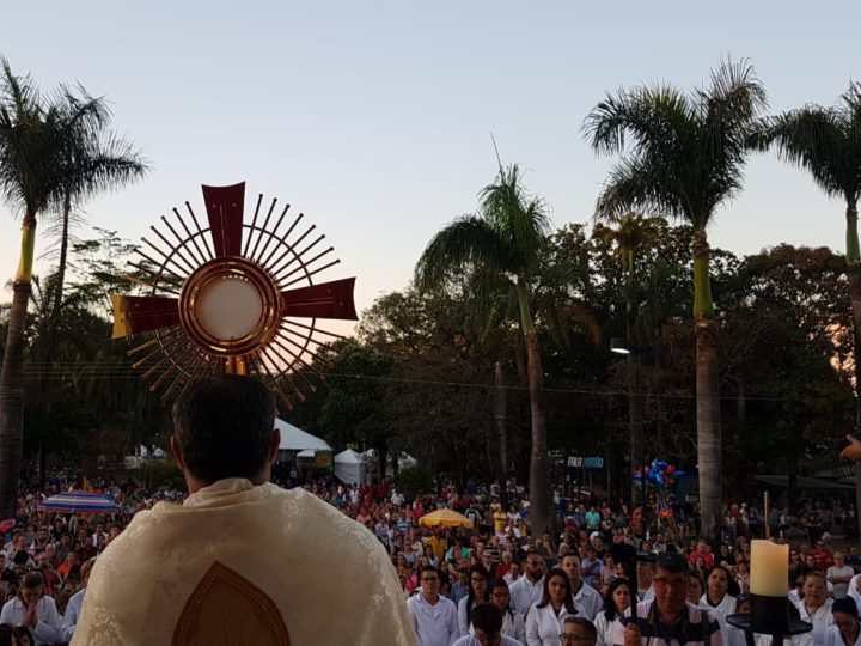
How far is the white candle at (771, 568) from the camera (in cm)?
374.0
